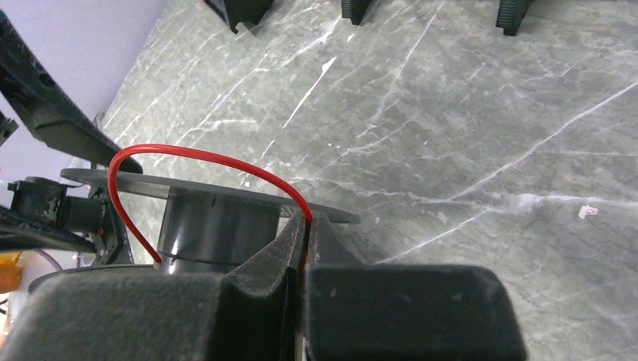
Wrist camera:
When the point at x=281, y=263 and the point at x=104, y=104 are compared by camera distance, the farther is the point at x=104, y=104.
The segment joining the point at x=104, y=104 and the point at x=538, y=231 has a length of 0.87 metres.
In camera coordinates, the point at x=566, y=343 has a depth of 0.19 metres.
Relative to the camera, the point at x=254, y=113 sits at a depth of 0.41 metres.
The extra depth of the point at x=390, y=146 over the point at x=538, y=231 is 0.08 metres.
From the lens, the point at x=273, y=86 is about 0.40 metres away.
